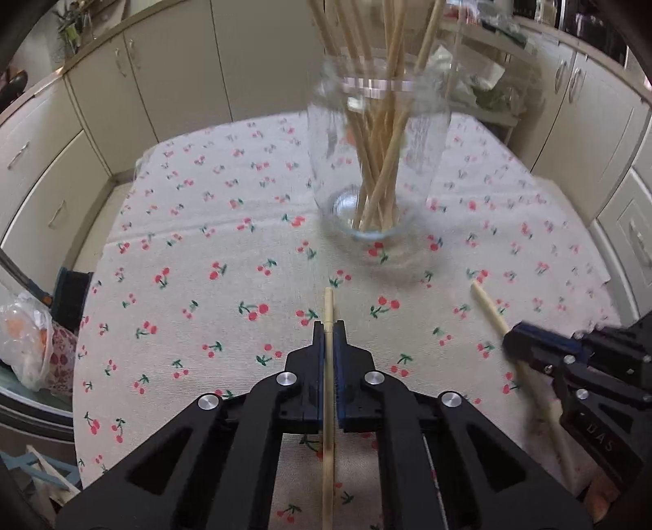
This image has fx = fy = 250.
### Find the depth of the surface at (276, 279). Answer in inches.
6.4 inches

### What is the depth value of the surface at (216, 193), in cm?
21.0 centimetres

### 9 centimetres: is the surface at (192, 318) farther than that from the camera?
yes

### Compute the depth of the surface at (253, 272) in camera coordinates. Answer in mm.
164 millimetres

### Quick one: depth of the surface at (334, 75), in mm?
99 millimetres

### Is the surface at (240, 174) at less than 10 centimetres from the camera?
no

